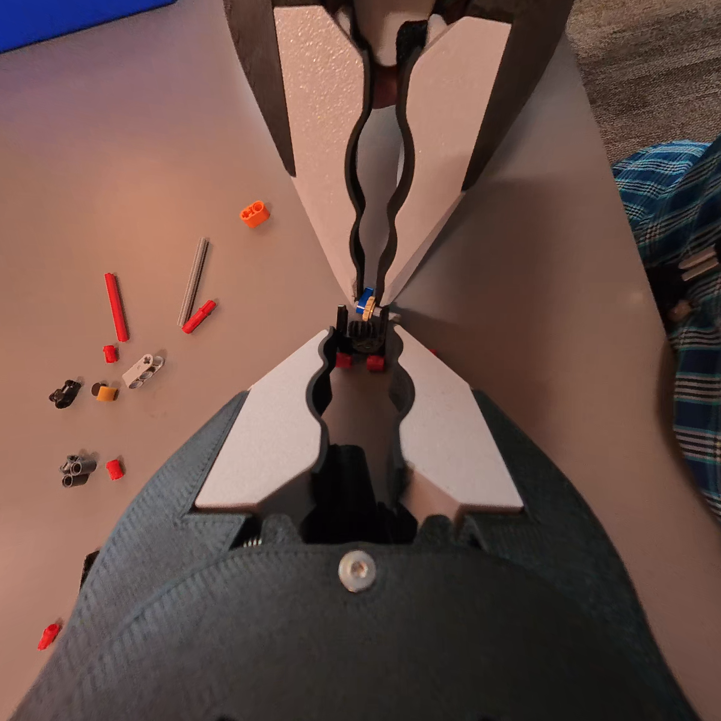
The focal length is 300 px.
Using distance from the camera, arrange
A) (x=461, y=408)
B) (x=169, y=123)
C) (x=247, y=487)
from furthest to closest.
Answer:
1. (x=169, y=123)
2. (x=461, y=408)
3. (x=247, y=487)

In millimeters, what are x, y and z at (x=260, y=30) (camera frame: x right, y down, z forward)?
(-28, -92, 84)

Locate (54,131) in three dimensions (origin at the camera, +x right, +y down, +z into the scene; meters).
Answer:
(-0.232, -0.173, 0.229)

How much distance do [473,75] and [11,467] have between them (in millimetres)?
297

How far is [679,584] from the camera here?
0.375 feet

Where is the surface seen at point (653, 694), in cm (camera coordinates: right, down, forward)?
(3.9, 4.5, 4.0)

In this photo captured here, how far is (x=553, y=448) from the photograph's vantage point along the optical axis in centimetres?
13.1

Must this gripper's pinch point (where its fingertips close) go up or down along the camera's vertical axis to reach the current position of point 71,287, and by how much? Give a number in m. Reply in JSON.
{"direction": "up", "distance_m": 0.033}

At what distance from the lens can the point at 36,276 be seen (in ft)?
0.674

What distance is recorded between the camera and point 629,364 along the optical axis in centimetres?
13.1

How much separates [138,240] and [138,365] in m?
0.087

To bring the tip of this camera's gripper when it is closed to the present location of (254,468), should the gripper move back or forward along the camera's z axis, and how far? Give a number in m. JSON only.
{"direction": "back", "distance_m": 0.082}

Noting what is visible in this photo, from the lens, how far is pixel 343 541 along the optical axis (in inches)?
5.40

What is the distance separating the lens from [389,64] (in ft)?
0.354

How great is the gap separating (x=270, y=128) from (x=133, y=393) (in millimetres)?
158

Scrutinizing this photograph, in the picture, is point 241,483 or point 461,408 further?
point 461,408

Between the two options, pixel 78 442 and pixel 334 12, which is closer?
pixel 334 12

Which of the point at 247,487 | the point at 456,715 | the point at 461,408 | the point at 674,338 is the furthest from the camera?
the point at 674,338

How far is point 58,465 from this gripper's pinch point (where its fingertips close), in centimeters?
19.2

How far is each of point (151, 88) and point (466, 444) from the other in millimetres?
315

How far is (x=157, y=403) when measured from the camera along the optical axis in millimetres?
170

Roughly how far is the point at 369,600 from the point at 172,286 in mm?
197

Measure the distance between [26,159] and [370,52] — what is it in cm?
29.0

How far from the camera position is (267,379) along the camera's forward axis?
9.8 centimetres

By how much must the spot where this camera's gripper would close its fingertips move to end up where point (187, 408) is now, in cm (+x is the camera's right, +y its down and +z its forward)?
(-9.5, 4.2, 1.5)

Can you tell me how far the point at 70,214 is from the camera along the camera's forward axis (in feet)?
0.690

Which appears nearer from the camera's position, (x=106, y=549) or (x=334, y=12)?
(x=106, y=549)
